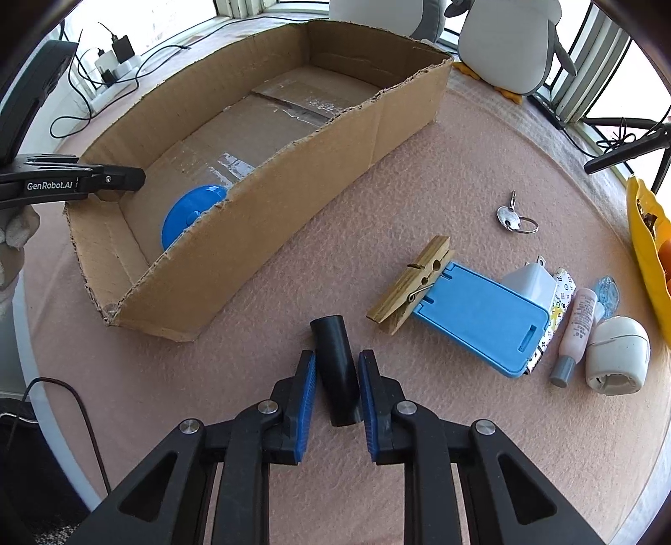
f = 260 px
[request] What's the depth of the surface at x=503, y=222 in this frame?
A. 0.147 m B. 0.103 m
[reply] A.
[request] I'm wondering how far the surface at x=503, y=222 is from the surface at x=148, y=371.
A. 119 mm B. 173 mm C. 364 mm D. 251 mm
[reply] D.
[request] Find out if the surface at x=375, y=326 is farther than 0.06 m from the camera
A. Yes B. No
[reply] A.
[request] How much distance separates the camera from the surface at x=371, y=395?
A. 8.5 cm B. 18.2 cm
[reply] A.
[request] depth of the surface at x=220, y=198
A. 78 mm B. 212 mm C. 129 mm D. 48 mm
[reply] C.
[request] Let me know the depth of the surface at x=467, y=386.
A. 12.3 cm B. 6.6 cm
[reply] A.
